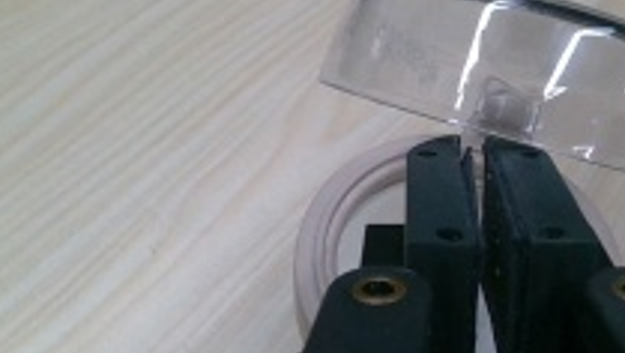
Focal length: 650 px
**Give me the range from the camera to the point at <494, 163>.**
100 millimeters

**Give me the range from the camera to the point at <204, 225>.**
269 millimeters

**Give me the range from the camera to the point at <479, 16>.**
97 millimeters

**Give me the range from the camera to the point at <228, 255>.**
260 millimeters

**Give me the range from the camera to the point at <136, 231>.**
268 millimeters

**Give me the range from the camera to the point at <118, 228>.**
269 millimeters

